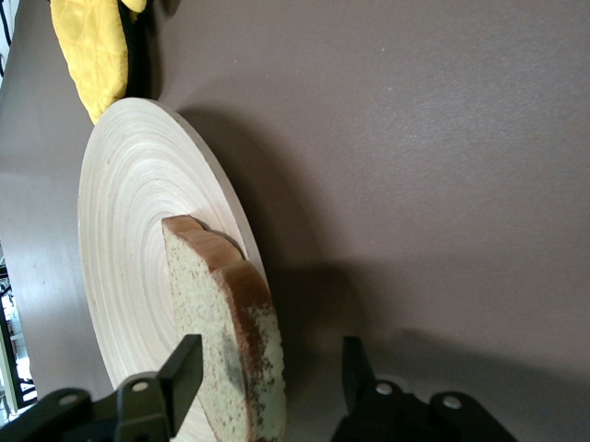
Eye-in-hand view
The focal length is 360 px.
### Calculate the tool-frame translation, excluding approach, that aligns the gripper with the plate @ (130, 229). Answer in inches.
Aligning the claw with the plate @ (130, 229) in the gripper's frame takes 5.6 in to the left and 1.3 in up.

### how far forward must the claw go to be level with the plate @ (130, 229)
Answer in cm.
The plate @ (130, 229) lies ahead of the gripper tips, along the gripper axis, by 17.3 cm.

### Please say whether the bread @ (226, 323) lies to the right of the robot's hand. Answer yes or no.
no

